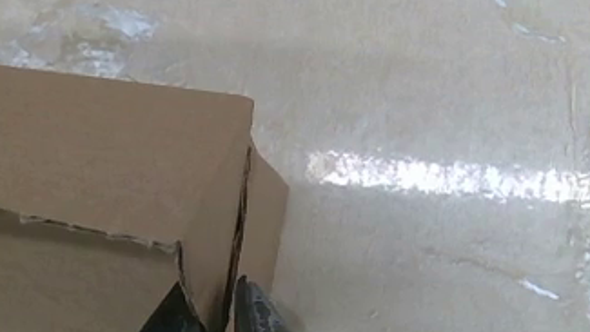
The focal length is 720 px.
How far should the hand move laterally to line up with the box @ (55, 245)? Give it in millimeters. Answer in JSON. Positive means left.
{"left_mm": 35}
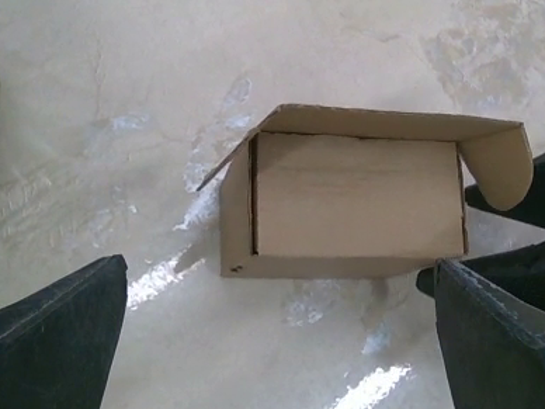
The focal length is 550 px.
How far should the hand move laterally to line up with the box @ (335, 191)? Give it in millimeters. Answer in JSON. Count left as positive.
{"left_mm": -21}
